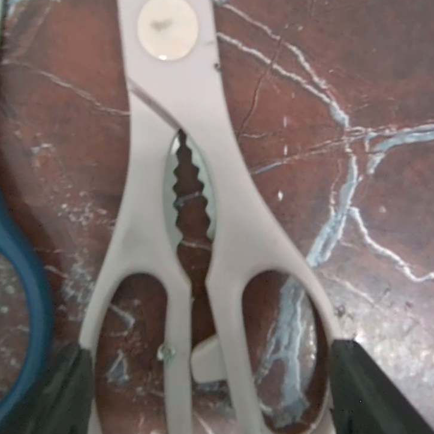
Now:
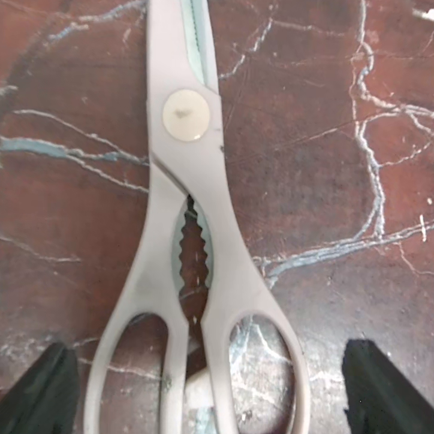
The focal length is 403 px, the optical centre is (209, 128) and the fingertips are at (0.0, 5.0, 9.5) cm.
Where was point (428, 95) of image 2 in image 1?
out of view
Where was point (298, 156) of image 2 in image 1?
[418, 6]
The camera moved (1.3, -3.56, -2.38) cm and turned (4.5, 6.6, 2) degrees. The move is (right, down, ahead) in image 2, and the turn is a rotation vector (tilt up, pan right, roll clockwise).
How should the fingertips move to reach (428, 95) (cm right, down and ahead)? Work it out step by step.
In image 1: out of view, so can't triangulate
Depth by eye ~ 16.0 cm
Right of the camera = (x - centre x) * depth / focal length = (428 - 209) * 16.0 / 403 = 8.7 cm
Down from the camera = (y - centre y) * depth / focal length = (95 - 128) * 16.0 / 403 = -1.3 cm
Offset = (right, down, depth) - fingertips = (8.7, -1.3, 16.0) - (0.0, 5.0, 9.5) = (8.7, -6.3, 6.5) cm
If I closed now, would that point be between the fingertips? no
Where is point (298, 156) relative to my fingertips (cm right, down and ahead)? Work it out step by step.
In image 1: (418, 6)
Lens distortion: small
Without the rotation = (418, 6) rotated by (-4.5, -6.6, -2) degrees = (355, 39)
Parallax in y = 39 - 156 = -117 px
Pixels from centre = 39 - 128 = -89 px
Depth = (focal length * move down - pixels from centre * move ahead) / parallax = (403 * (-3.56) - (-89) * (-2.38)) / (-117) = (-1434.68 - 211.82) / (-117) = -1646.5 / (-117) = 14.1 cm
Right of the camera = (x - centre x) * depth / focal length = (298 - 209) * 14.1 / 403 = 3.1 cm
Down from the camera = (y - centre y) * depth / focal length = (156 - 128) * 14.1 / 403 = 1.0 cm
Offset = (right, down, depth) - fingertips = (3.1, 1.0, 14.1) - (0.0, 5.0, 9.5) = (3.1, -4.0, 4.6) cm
If I closed now, would that point be between the fingertips? no
